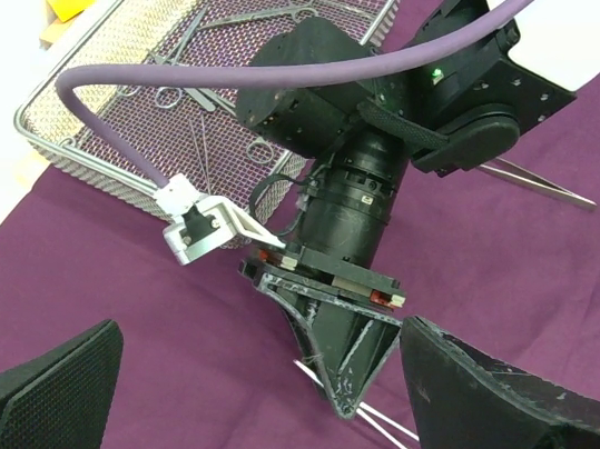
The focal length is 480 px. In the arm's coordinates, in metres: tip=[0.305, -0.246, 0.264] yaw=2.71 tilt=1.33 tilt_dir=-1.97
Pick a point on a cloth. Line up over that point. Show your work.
Cloth: at (578, 291)
Spot straight below the gripper: (304, 432)
Gap right in the image ≈ 0.226 m
Gap up in the image ≈ 0.104 m
Image right, in the arm's axes = (cos(yaw), sin(yaw)) = (cos(2.71), sin(2.71)) = (-0.908, 0.418)
Image up, in the arm's axes = (-sin(yaw), cos(yaw)) = (-0.418, -0.908)
Move = gap right × image right + gap up × image up = 0.226 × (-0.908, 0.418) + 0.104 × (-0.418, -0.908) = (-0.249, 0.000) m
Target = tip + move = (0.305, -0.246) + (-0.249, 0.000) = (0.056, -0.246) m
Length of the move = √((-0.249)² + 0.000²) = 0.249 m
Lined up already (within 0.02 m)? 0.249 ≥ 0.02, so no
